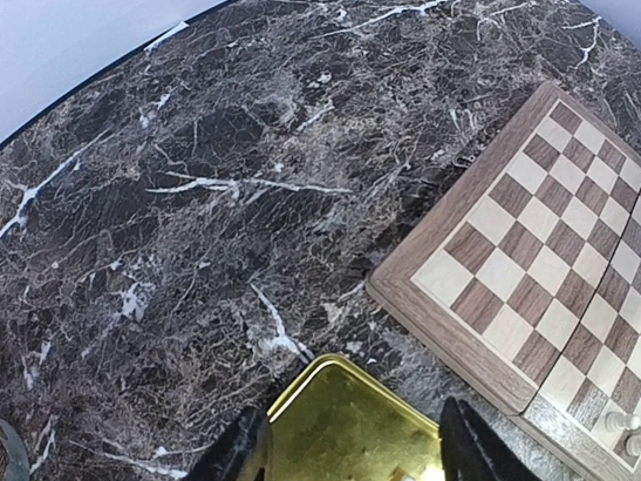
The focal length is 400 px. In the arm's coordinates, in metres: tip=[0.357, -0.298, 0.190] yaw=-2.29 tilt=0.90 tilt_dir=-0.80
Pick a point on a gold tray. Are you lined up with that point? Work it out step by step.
Gold tray: at (346, 433)
Going straight down, the gripper lands at: (330, 410)
Error right in the image ≈ 0.010 m
Error up in the image ≈ -0.015 m
Image right, in the arm's axes = (cos(yaw), sin(yaw)) = (cos(-2.29), sin(-2.29)) = (-0.659, -0.752)
Image up, in the arm's axes = (-sin(yaw), cos(yaw)) = (0.752, -0.659)
Move = error right × image right + error up × image up = 0.010 × (-0.659, -0.752) + (-0.015) × (0.752, -0.659) = (-0.018, 0.002) m
New position = tip + move = (0.357, -0.298) + (-0.018, 0.002) = (0.339, -0.296) m
Distance to move = √((-0.018)² + 0.002²) = 0.018 m
Lined up (within 0.02 m)? 0.018 < 0.02, so yes
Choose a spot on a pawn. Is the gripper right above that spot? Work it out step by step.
Pawn: at (616, 421)
Going straight down, the gripper lands at: (330, 410)
Error right in the image ≈ 0.203 m
Error up in the image ≈ -0.032 m
Image right, in the arm's axes = (cos(yaw), sin(yaw)) = (cos(-2.29), sin(-2.29)) = (-0.659, -0.752)
Image up, in the arm's axes = (-sin(yaw), cos(yaw)) = (0.752, -0.659)
Move = error right × image right + error up × image up = 0.203 × (-0.659, -0.752) + (-0.032) × (0.752, -0.659) = (-0.158, -0.132) m
New position = tip + move = (0.357, -0.298) + (-0.158, -0.132) = (0.199, -0.430) m
Distance to move = √((-0.158)² + (-0.132)²) = 0.206 m
Lined up (within 0.02 m)? 0.206 ≥ 0.02, so no
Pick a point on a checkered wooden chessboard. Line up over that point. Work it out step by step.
Checkered wooden chessboard: at (551, 278)
Going straight down, the gripper lands at: (330, 410)
Error right in the image ≈ 0.164 m
Error up in the image ≈ 0.085 m
Image right, in the arm's axes = (cos(yaw), sin(yaw)) = (cos(-2.29), sin(-2.29)) = (-0.659, -0.752)
Image up, in the arm's axes = (-sin(yaw), cos(yaw)) = (0.752, -0.659)
Move = error right × image right + error up × image up = 0.164 × (-0.659, -0.752) + 0.085 × (0.752, -0.659) = (-0.044, -0.179) m
New position = tip + move = (0.357, -0.298) + (-0.044, -0.179) = (0.313, -0.477) m
Distance to move = √((-0.044)² + (-0.179)²) = 0.184 m
Lined up before the move (within 0.02 m)? 0.184 ≥ 0.02, so no
